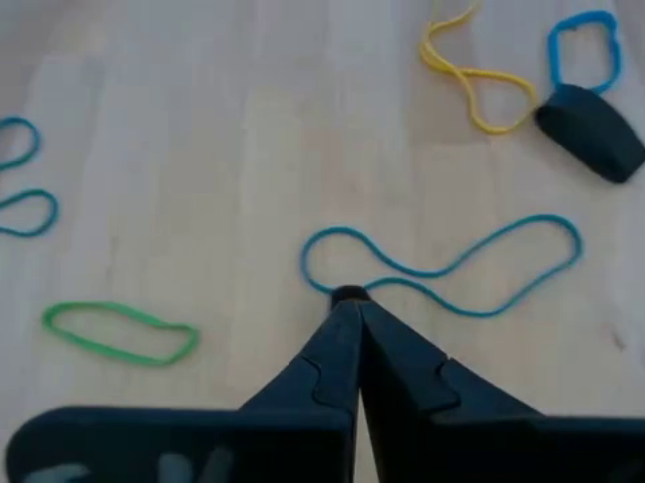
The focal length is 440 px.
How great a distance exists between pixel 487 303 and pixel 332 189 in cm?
9.8

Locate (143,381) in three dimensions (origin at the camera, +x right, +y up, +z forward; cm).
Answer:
(-8.5, -6.6, 20.0)

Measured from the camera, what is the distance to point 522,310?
0.213m

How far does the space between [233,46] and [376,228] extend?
156 mm

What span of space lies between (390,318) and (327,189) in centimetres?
15.1

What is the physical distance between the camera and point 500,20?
28.7 cm

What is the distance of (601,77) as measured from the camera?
269mm

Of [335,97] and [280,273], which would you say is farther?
[335,97]

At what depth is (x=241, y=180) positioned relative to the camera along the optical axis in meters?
0.241

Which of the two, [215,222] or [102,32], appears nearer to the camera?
[215,222]

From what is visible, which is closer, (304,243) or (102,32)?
(304,243)

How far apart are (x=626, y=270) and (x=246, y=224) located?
0.194 metres

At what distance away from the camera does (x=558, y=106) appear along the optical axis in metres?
0.240

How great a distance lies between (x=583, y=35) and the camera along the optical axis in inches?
11.09

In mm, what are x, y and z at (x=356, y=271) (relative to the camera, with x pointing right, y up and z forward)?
(17, -15, 221)

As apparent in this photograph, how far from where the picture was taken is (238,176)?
0.242 meters

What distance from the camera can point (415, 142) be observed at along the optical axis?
25.0 centimetres

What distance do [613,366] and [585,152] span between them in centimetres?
11.3

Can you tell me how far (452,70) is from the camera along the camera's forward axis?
0.880 feet

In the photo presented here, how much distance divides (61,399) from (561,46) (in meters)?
0.345

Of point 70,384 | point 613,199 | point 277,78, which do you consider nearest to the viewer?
point 70,384

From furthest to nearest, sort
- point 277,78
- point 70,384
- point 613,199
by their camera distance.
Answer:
point 277,78, point 613,199, point 70,384

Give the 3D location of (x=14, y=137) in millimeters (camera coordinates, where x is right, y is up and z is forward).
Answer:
(-186, 63, 253)
